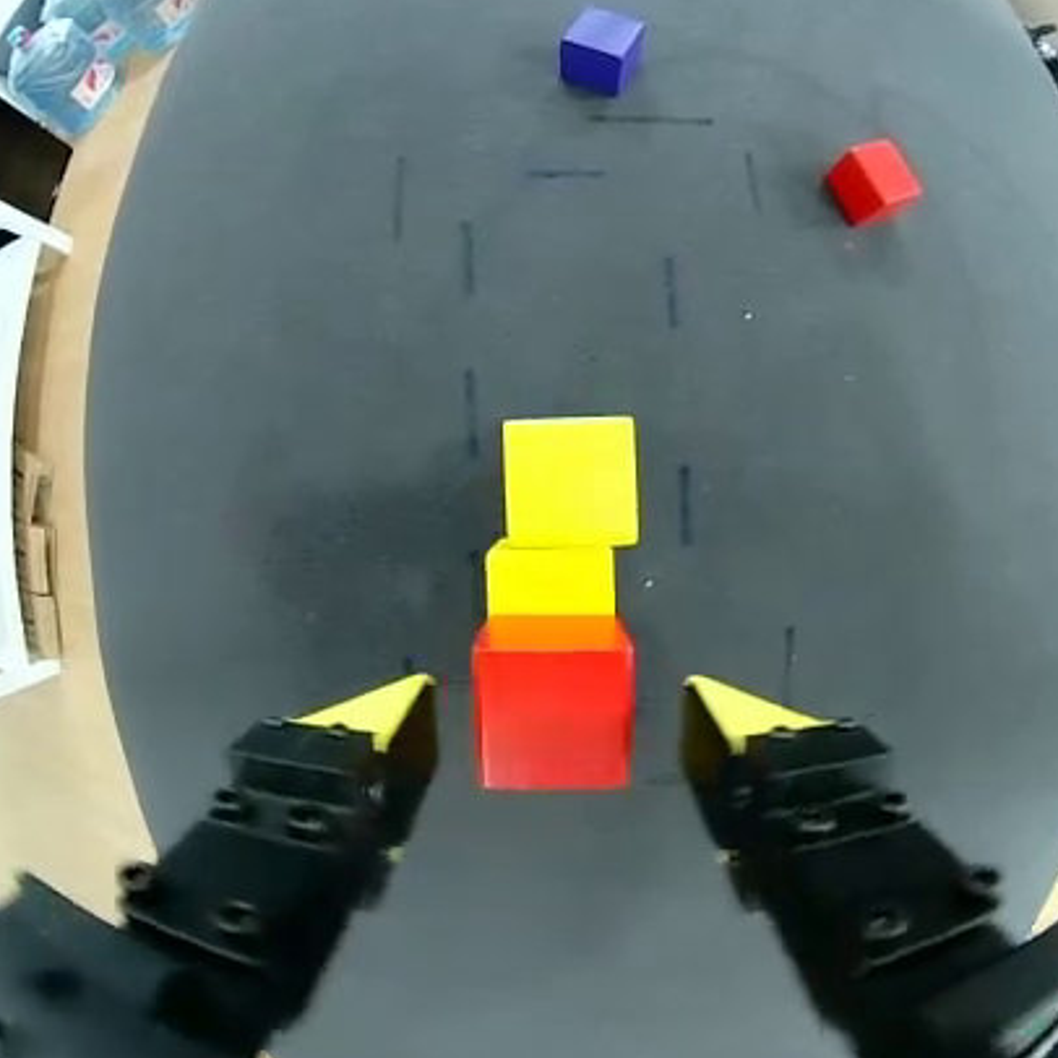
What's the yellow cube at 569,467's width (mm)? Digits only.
30
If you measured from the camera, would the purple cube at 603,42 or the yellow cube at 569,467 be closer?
yellow cube
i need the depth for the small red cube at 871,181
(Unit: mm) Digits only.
188
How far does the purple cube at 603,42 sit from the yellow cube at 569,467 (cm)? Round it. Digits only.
20
